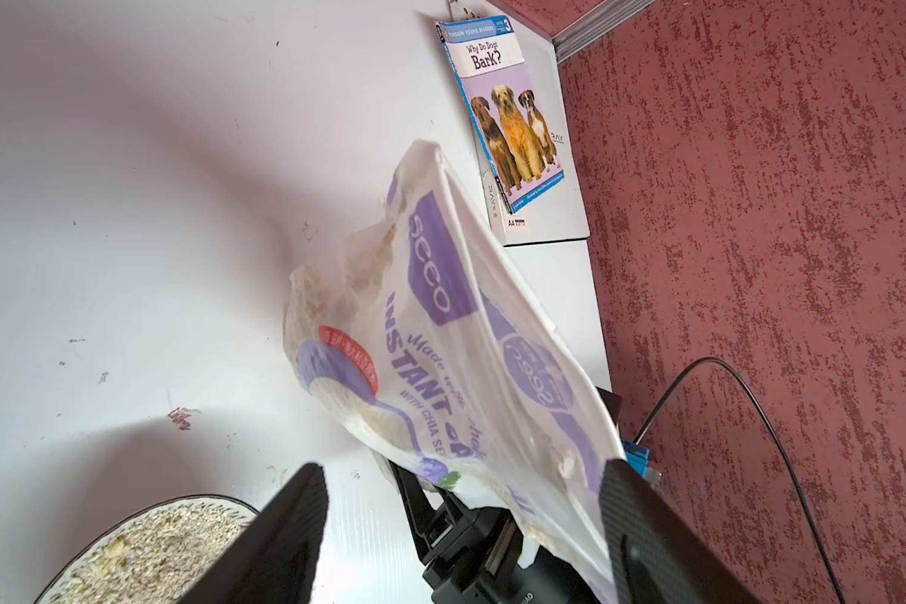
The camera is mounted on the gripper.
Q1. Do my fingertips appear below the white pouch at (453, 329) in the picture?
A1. Yes

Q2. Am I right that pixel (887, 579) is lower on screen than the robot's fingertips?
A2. Yes

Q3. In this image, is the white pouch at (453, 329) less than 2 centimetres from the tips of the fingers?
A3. No

